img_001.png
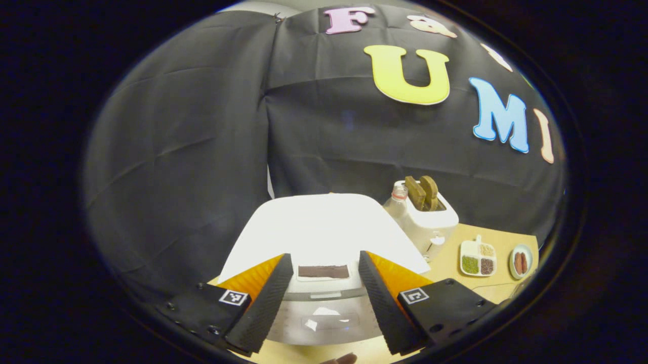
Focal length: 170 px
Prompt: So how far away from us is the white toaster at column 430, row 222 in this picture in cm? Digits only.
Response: 29.1

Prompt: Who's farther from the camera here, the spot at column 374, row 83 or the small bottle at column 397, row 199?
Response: spot at column 374, row 83

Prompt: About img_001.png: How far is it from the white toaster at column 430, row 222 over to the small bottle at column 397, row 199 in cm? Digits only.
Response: 9.9

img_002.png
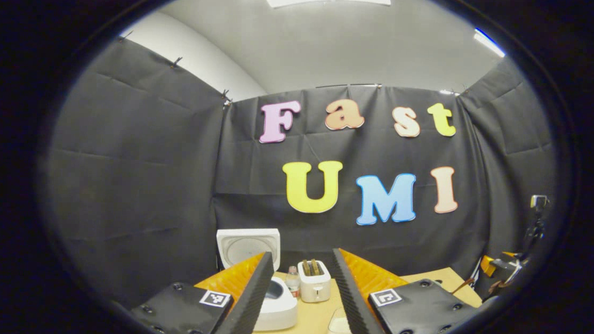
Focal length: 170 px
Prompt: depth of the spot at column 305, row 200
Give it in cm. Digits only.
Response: 100.6

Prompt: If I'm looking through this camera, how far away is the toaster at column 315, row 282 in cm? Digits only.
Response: 57.1

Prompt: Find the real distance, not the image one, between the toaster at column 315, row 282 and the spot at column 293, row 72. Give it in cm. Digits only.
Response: 340.6

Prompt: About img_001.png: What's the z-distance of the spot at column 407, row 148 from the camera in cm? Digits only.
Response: 56.2

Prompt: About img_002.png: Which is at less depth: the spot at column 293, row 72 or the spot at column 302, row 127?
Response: spot at column 302, row 127

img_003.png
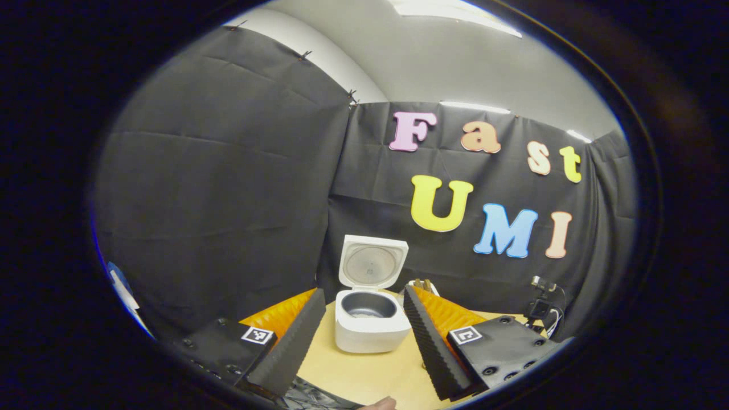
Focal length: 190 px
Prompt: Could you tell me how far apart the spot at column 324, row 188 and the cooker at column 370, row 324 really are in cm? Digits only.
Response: 99.9

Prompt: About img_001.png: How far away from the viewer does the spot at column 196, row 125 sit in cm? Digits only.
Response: 46.0

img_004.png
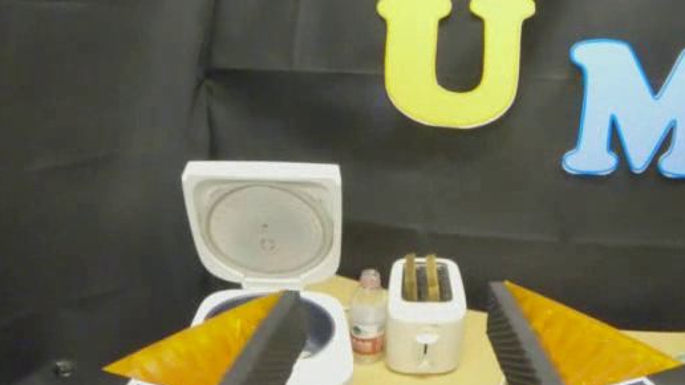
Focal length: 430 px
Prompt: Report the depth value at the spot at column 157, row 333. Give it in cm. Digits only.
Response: 116.3

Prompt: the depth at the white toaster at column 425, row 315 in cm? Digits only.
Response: 69.7

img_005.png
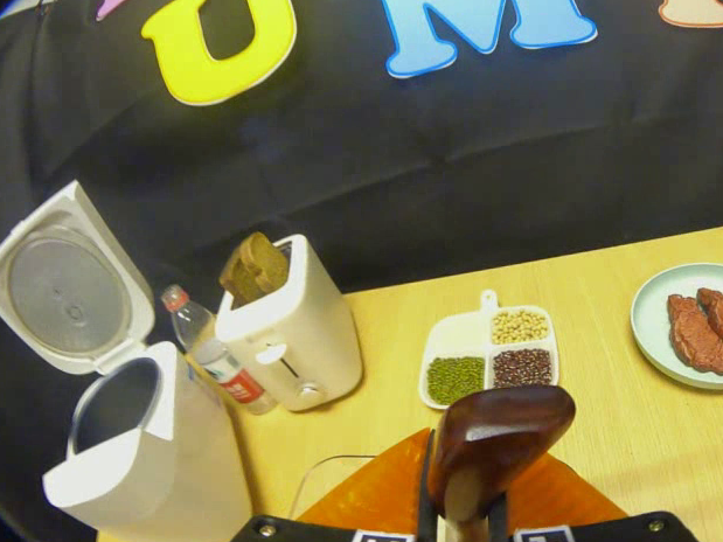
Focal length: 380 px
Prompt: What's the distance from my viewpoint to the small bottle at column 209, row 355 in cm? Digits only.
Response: 42.0

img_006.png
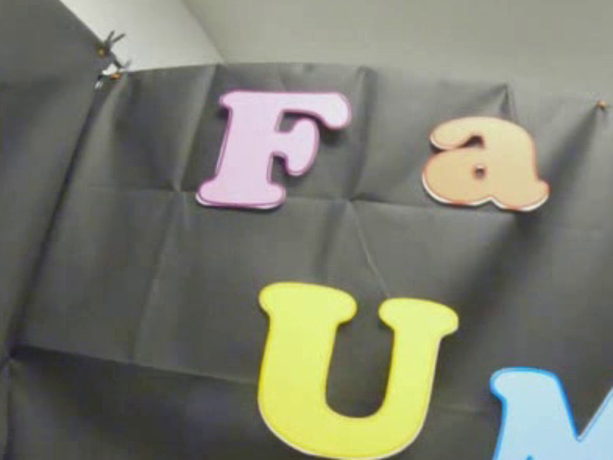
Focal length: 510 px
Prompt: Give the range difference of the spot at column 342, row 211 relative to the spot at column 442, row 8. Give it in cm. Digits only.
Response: -156.9

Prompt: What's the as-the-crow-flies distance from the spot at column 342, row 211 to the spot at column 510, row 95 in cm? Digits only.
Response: 53.7

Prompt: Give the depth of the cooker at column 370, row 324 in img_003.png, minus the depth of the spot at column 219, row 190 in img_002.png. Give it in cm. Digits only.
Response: -73.3

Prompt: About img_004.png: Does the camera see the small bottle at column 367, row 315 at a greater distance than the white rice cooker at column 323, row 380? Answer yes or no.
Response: yes

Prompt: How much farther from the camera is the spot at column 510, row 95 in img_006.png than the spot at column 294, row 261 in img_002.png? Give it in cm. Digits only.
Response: 14.4

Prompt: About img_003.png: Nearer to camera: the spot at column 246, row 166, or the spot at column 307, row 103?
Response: spot at column 246, row 166

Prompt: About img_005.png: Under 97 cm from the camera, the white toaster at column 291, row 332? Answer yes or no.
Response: yes

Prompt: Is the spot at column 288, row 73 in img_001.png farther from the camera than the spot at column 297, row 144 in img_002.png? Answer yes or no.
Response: no

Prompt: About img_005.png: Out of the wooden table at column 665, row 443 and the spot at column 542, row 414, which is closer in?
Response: spot at column 542, row 414

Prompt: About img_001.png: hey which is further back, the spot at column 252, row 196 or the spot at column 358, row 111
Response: spot at column 252, row 196

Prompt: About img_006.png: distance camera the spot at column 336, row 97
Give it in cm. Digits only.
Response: 118.8

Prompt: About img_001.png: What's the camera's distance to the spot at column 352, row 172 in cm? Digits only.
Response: 70.9

